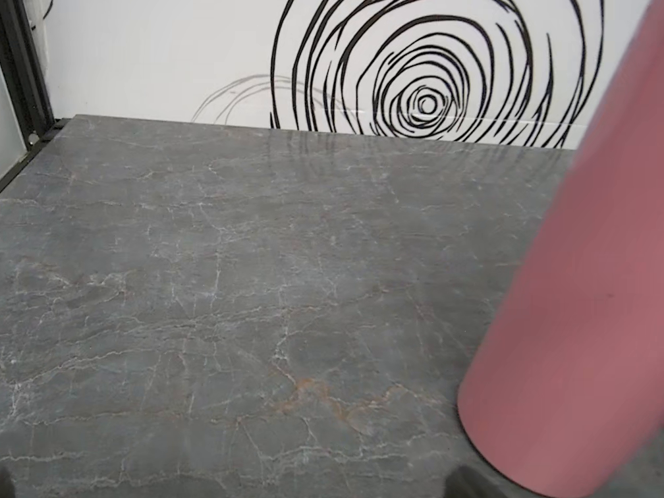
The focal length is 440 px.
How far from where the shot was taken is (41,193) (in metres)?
0.327

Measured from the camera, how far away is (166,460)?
0.654 ft

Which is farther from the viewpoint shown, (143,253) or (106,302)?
(143,253)

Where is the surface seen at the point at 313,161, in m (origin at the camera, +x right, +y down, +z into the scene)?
(-0.020, -0.077, 0.416)

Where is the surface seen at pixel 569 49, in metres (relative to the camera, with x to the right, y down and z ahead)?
(0.218, -0.179, 0.477)

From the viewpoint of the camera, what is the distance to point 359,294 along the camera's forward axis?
298 millimetres

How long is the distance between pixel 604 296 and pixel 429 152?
0.997ft

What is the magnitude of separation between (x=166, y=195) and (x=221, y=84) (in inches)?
6.99

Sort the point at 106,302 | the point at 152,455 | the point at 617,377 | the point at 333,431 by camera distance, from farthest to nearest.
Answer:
1. the point at 106,302
2. the point at 333,431
3. the point at 152,455
4. the point at 617,377

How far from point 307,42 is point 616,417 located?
0.390 metres

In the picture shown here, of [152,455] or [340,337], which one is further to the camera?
[340,337]

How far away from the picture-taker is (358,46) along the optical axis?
0.460 meters

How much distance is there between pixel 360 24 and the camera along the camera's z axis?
449mm

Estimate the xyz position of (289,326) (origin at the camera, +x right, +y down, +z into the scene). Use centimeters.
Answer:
(-2.7, 4.4, 26.9)

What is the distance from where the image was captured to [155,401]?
218 mm

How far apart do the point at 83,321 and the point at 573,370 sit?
9.46 inches

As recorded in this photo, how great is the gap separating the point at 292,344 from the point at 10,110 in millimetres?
401

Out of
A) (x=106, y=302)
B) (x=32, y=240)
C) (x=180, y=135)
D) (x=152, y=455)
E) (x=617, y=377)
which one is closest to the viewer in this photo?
(x=617, y=377)

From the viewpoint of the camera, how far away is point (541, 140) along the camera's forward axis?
0.526 metres

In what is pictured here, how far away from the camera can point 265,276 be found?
29.6cm

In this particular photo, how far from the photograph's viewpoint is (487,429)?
22.2 cm

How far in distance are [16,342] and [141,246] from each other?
0.102 m

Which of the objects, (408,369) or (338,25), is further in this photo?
(338,25)
